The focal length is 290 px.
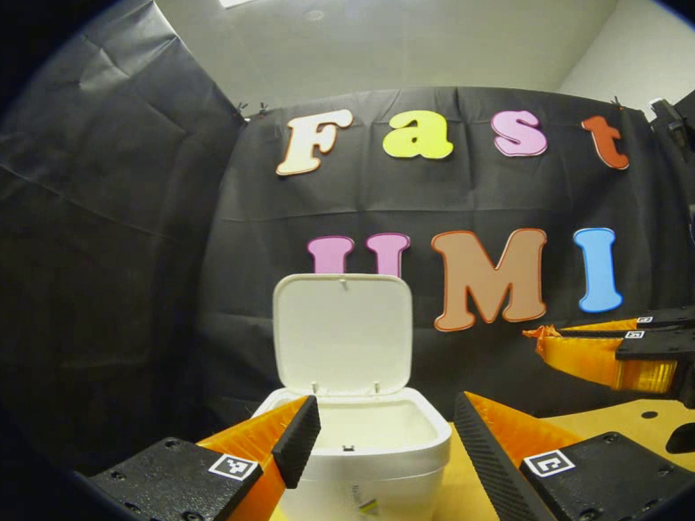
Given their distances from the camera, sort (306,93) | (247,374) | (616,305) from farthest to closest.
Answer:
(306,93) → (247,374) → (616,305)

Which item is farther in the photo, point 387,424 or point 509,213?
point 509,213

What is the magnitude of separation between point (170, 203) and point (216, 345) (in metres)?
0.55

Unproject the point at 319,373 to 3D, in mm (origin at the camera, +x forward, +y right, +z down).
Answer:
(381, -45, 186)

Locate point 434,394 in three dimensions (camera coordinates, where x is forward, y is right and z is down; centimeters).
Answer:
(72.2, 24.4, 45.3)

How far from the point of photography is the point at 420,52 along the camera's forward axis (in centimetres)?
142.0

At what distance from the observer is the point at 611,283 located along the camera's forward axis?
21.64 inches

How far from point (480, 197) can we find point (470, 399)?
779mm

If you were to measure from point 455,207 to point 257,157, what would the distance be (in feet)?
2.55

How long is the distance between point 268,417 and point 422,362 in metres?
0.72

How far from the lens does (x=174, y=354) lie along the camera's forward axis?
723 millimetres

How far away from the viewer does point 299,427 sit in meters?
0.11

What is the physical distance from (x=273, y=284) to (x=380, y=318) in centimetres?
60.2

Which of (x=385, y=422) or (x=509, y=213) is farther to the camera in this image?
(x=509, y=213)

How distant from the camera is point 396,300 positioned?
0.39 meters

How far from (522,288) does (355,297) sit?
56.3 centimetres

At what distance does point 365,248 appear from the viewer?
0.84 meters

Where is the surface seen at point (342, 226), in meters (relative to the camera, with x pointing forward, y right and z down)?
(0.878, -0.017, -0.120)

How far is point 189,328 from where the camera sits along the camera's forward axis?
0.82 m

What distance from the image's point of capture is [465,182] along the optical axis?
2.577 feet

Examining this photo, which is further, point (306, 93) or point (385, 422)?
point (306, 93)

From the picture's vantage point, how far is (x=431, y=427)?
0.831 ft

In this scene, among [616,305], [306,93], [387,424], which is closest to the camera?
[387,424]
